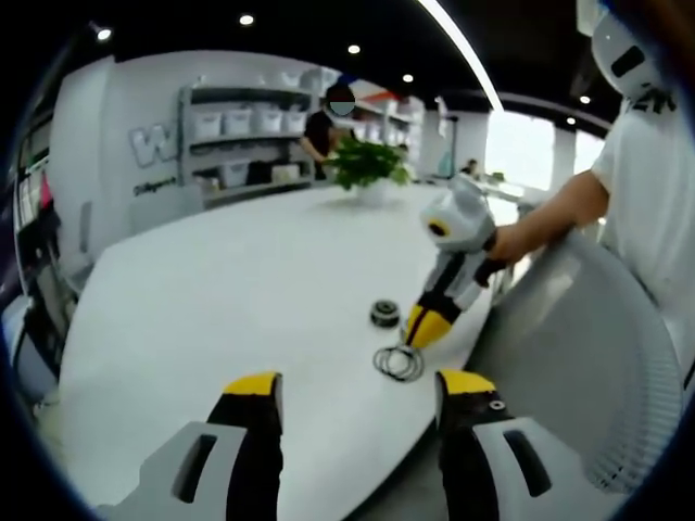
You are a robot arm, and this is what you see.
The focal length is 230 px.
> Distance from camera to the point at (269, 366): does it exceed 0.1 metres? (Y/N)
Y
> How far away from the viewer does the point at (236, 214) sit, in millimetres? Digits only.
892
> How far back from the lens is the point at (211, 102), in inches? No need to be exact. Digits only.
66
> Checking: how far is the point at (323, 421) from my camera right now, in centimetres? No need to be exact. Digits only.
18
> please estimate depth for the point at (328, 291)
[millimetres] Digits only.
387
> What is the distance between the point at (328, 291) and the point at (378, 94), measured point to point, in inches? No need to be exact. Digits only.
165
